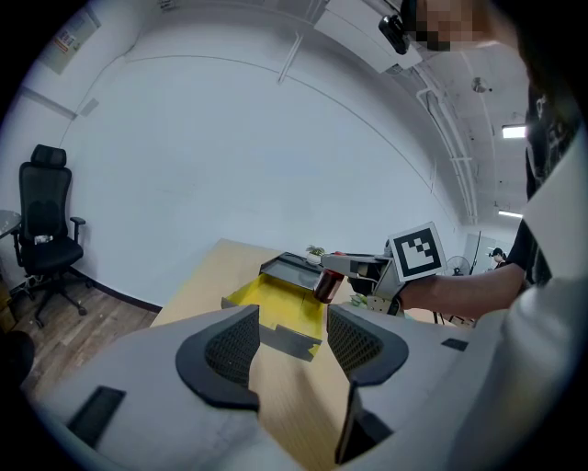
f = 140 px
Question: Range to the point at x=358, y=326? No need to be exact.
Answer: ~7 centimetres

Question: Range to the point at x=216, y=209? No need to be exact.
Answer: ~83 centimetres

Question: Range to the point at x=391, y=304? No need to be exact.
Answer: ~18 centimetres

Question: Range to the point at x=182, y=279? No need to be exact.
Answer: ~82 centimetres

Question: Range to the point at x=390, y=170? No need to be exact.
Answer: ~127 centimetres

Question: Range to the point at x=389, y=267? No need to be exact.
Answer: ~17 centimetres

